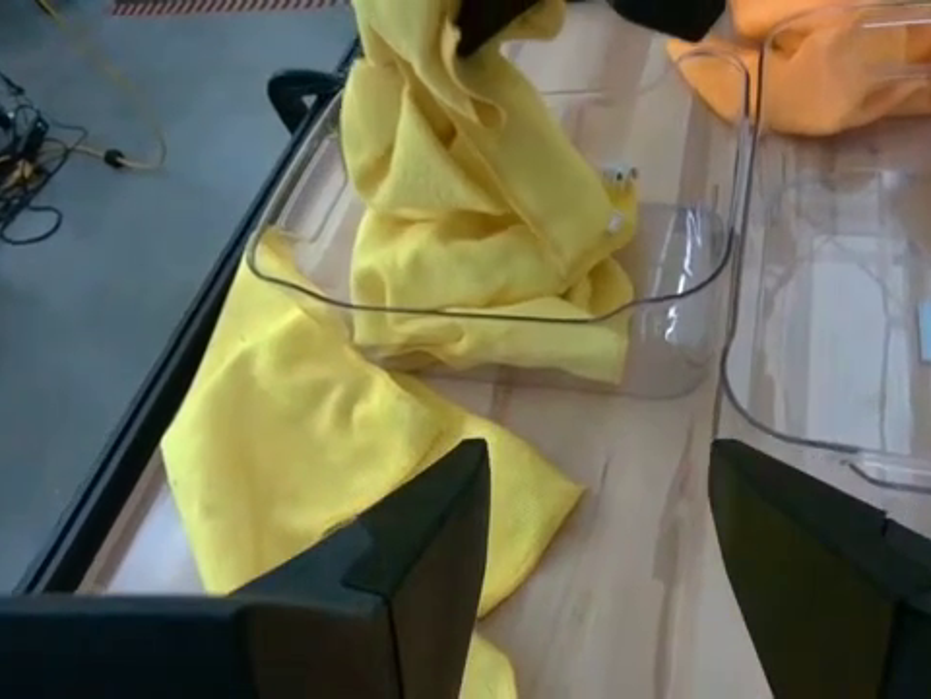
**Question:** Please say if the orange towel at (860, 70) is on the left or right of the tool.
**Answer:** right

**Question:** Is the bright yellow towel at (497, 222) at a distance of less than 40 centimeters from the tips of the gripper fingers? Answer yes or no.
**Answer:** yes

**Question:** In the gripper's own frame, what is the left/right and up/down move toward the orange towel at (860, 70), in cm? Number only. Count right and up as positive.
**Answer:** (18.6, 9.0)

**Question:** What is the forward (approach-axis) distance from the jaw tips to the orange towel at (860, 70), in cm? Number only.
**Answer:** 33.1

